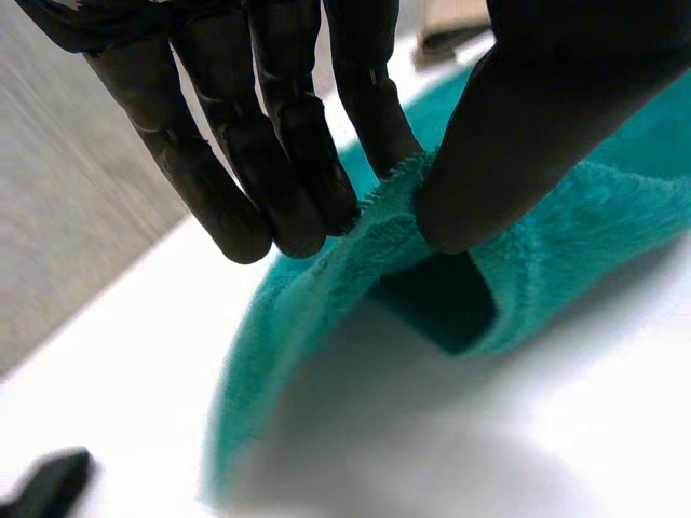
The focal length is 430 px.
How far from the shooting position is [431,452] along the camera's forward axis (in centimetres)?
16.6

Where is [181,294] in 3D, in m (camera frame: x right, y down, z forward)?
(-0.170, 0.033, 0.437)

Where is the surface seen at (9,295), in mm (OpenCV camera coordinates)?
(-409, 40, 510)

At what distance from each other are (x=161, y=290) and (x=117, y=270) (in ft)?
0.544

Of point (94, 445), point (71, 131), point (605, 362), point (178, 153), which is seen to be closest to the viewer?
point (178, 153)

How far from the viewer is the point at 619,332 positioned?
0.156 meters

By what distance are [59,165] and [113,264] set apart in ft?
0.470

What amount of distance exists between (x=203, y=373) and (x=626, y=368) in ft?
0.855

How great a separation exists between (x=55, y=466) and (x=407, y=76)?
1.965 feet

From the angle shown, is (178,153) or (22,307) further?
(22,307)

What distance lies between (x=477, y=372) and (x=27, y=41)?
0.616 m

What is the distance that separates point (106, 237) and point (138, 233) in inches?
1.69

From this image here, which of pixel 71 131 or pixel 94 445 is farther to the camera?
pixel 71 131

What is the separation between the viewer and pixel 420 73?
59.1cm

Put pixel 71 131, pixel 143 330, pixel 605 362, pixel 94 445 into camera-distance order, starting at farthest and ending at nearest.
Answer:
1. pixel 71 131
2. pixel 143 330
3. pixel 94 445
4. pixel 605 362

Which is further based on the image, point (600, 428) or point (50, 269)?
point (50, 269)

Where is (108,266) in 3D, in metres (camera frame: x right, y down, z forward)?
(-0.329, 0.005, 0.583)

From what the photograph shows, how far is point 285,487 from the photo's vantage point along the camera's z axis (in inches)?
7.57

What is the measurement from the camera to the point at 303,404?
0.226 meters

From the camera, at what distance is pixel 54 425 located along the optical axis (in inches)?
13.83

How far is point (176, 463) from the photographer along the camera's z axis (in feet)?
0.812

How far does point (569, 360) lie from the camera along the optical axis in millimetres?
160

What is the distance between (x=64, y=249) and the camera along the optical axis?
0.545 metres
